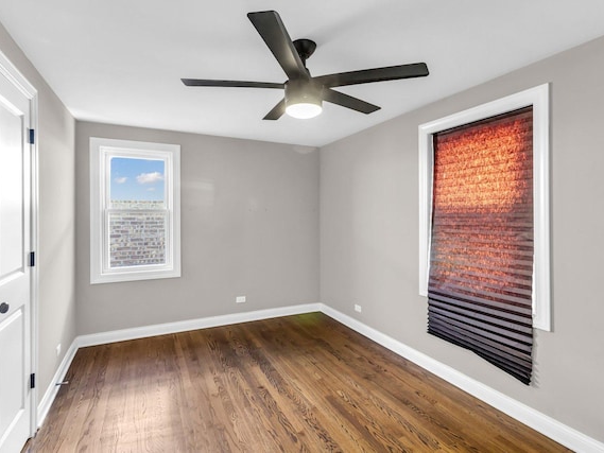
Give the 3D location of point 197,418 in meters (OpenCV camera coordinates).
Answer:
(-0.75, 1.39, 2.29)

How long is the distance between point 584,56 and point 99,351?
4.81 m

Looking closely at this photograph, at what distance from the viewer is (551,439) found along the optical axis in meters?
2.10

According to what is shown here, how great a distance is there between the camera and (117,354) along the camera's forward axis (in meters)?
3.33

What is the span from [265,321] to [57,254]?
8.27 feet

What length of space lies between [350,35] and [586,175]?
5.53ft

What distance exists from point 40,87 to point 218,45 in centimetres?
145

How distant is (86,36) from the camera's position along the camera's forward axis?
189cm

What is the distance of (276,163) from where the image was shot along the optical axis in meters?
4.52

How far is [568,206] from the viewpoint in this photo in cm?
206

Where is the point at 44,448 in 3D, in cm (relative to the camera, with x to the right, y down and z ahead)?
(-163, 140, 199)

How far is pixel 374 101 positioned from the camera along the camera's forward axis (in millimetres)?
2933

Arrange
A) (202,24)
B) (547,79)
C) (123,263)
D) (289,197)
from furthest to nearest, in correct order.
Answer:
(289,197) → (123,263) → (547,79) → (202,24)

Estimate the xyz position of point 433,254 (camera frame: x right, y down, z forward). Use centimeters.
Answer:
(124, 26, 301)

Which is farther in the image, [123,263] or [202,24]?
[123,263]

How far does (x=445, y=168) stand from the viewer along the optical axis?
9.59ft

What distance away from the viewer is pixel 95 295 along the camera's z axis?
356 cm

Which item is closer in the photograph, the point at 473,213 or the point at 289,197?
the point at 473,213

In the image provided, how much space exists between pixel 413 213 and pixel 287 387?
202 centimetres

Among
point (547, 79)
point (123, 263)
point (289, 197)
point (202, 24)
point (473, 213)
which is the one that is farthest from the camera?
point (289, 197)

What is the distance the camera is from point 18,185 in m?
1.91

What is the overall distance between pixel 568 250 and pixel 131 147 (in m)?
4.19

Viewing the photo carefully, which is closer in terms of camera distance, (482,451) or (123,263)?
(482,451)
